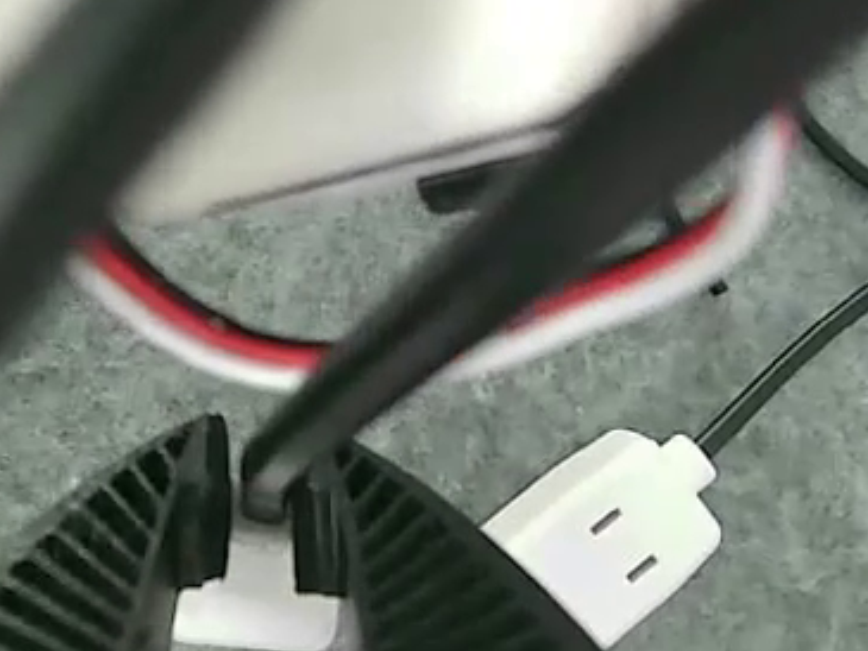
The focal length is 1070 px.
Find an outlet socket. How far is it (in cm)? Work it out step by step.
Pixel: (605, 533)
Edge pixels: (567, 458), (677, 589)
Apparent span = sqrt((677 - 567)^2 + (589 - 458)^2) = 171 px
Physical span ≈ 3.3 cm
Depth = focal length * physical span / apparent span = 1070 * 3.3 / 171 = 20.6 cm
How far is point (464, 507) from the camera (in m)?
0.229
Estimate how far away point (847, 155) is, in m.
0.240
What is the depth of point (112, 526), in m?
0.110
